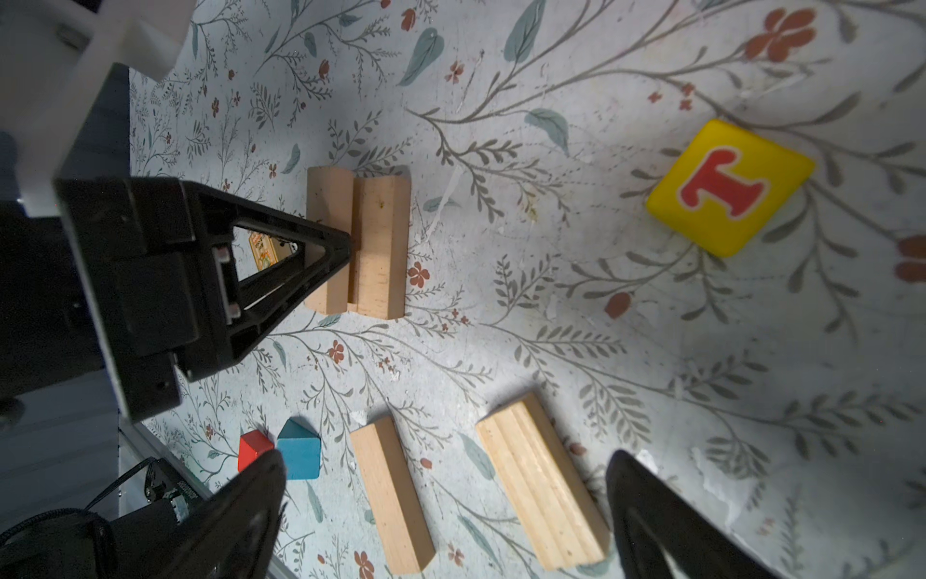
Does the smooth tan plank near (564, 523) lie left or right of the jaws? right
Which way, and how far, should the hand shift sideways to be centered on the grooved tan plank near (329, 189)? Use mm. left by 61
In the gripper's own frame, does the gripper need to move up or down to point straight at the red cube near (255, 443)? down
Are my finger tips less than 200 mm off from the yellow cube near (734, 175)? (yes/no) Yes.
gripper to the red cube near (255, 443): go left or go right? left
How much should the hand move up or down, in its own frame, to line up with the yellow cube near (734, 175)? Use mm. up by 71
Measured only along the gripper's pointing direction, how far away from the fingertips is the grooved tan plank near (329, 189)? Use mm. 116
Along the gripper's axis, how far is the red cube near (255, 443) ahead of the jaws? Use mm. 127
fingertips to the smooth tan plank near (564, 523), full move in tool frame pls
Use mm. right by 49 / down by 52 / forward by 13
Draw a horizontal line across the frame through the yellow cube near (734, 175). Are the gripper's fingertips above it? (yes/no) No.
